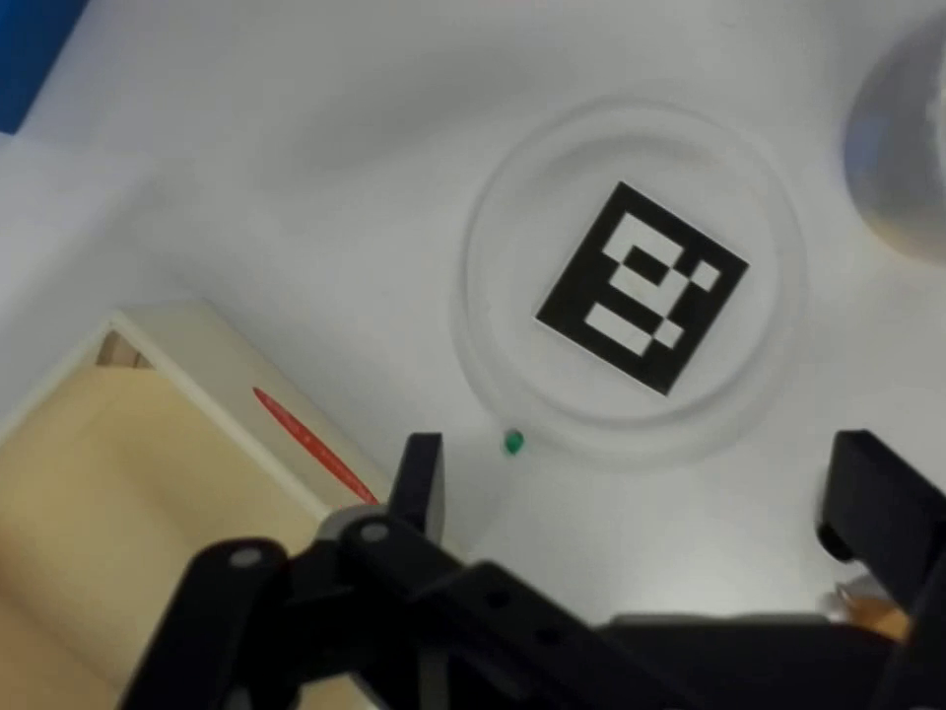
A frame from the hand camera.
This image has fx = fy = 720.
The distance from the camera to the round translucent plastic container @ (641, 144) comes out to 25.0 cm.
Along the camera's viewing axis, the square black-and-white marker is 25.8 cm out.
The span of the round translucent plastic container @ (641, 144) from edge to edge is 12.3 cm.
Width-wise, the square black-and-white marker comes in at 5.6 cm.
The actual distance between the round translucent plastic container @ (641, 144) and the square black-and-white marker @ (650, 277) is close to 4.6 cm.
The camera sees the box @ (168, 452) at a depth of 25.6 cm.
